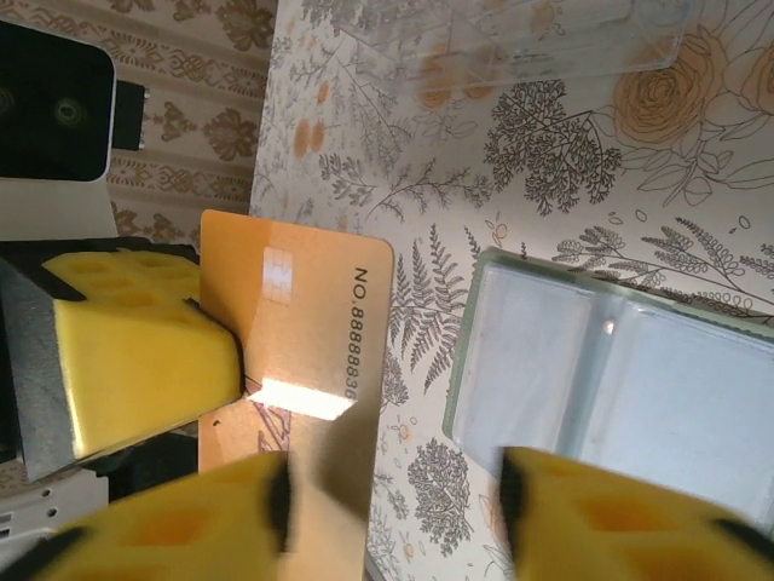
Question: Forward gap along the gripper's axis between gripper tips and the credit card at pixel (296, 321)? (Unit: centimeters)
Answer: 1.3

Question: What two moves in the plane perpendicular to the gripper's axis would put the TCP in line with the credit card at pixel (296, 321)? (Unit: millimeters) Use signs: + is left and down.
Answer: (20, -26)

